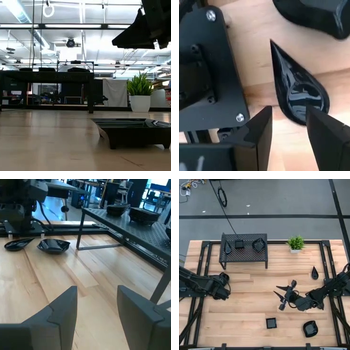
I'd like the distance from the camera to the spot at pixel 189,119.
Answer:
18.6 centimeters
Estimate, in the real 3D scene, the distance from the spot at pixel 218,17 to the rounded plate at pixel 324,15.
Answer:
9.6 centimeters
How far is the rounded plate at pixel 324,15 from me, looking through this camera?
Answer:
12.1 centimeters
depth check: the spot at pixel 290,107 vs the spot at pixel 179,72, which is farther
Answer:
the spot at pixel 290,107
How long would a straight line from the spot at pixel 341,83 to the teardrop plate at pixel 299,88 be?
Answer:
4.4 centimeters
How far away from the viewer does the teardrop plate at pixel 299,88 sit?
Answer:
15.2 centimeters
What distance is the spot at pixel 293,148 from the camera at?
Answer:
18.8 centimeters
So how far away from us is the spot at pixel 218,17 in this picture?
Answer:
14.7 centimeters
